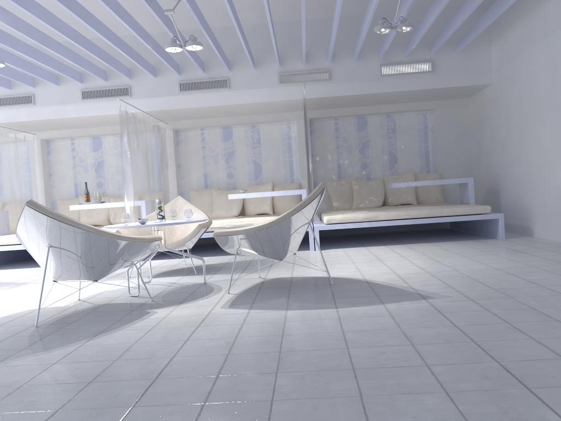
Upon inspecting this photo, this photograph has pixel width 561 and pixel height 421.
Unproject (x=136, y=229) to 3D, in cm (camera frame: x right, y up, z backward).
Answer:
(-146, -20, -492)

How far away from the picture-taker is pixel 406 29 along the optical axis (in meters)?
4.88

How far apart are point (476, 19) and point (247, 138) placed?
12.3ft

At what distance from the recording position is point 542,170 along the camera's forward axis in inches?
213

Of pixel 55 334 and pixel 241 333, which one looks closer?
pixel 241 333

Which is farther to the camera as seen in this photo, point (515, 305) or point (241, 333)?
point (515, 305)

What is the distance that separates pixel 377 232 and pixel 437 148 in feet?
5.36

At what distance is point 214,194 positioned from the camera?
25.2 feet

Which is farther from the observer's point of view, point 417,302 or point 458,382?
point 417,302

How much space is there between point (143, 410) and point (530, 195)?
5402 millimetres

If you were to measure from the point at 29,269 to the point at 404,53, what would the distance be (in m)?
5.57

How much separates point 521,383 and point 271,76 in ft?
18.9

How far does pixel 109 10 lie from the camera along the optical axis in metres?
4.39

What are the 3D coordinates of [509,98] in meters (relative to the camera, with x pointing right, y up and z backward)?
(2.88, 1.41, -6.12)

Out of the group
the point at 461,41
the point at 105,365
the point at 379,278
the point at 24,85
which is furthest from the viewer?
the point at 24,85

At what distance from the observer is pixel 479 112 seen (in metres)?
7.16

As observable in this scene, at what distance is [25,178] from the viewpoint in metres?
7.60

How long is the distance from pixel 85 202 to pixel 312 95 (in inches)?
139

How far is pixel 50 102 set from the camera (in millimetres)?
6907

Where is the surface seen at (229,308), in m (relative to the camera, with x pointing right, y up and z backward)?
(-0.32, -0.61, -3.01)

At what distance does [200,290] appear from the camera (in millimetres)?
3697

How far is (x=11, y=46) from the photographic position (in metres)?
5.21

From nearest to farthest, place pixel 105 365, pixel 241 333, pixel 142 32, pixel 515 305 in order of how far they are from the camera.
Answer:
pixel 105 365
pixel 241 333
pixel 515 305
pixel 142 32
